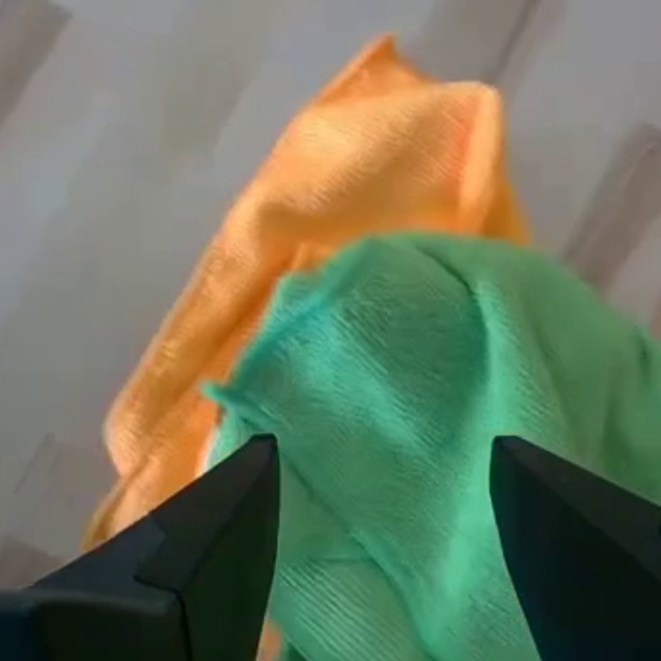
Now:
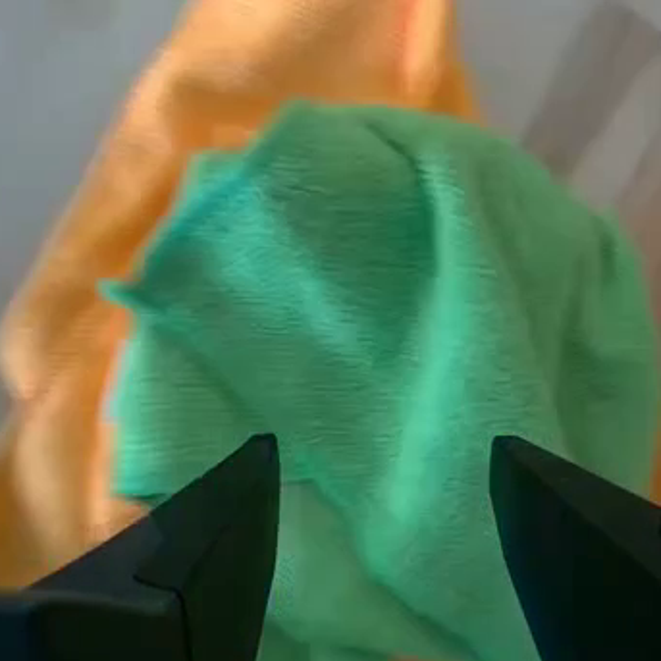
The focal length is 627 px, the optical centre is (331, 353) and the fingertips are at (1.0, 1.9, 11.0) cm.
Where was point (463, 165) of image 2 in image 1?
[511, 287]
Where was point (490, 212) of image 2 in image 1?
[535, 326]
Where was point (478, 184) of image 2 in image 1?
[524, 302]
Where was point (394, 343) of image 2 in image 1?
[448, 439]
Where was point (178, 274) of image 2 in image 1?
[264, 377]
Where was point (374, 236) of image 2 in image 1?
[432, 347]
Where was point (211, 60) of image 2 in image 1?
[293, 189]
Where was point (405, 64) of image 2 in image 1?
[461, 192]
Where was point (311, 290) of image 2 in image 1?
[376, 391]
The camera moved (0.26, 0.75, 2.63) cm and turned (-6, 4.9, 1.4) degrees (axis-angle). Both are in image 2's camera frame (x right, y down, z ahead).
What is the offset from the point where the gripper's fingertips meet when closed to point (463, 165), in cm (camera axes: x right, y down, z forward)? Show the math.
Match in image 1: (511, 287)
Lens distortion: small
Corrected for the turn = (511, 287) rotated by (6, -4.9, -1.4) degrees = (454, 218)
Parallax in y = 218 − 165 = 53 px
Pixels from centre = 218 − 353 = -135 px
Depth = (focal length × move down − pixels from centre × move ahead) / parallax = (627 × 0.75 − (-135) × 2.63) / 53 = (470.25 − (-355.05)) / 53 = 825.3 / 53 = 15.6 cm
Right of the camera = (x − centre x) × depth / focal length = (463 − 331) × 15.6 / 627 = 3.3 cm
Down from the camera = (y − centre y) × depth / focal length = (165 − 353) × 15.6 / 627 = -4.7 cm
Offset = (right, down, depth) − fingertips = (3.3, -4.7, 15.6) − (1.0, 1.9, 11.0) = (2.3, -6.6, 4.6) cm
Would the fingertips close on that exact spot? no
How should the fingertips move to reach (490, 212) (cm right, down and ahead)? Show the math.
Match in image 1: (535, 326)
Lens distortion: small
Corrected for the turn = (535, 326) rotated by (6, -4.9, -1.4) degrees = (477, 257)
Parallax in y = 257 − 212 = 45 px
Pixels from centre = 257 − 353 = -96 px
Depth = (focal length × move down − pixels from centre × move ahead) / parallax = (627 × 0.75 − (-96) × 2.63) / 45 = (470.25 − (-252.48)) / 45 = 722.73 / 45 = 16.1 cm
Right of the camera = (x − centre x) × depth / focal length = (490 − 331) × 16.1 / 627 = 4.1 cm
Down from the camera = (y − centre y) × depth / focal length = (212 − 353) × 16.1 / 627 = -3.6 cm
Offset = (right, down, depth) − fingertips = (4.1, -3.6, 16.1) − (1.0, 1.9, 11.0) = (3.1, -5.5, 5.1) cm
Would the fingertips close on that exact spot? no
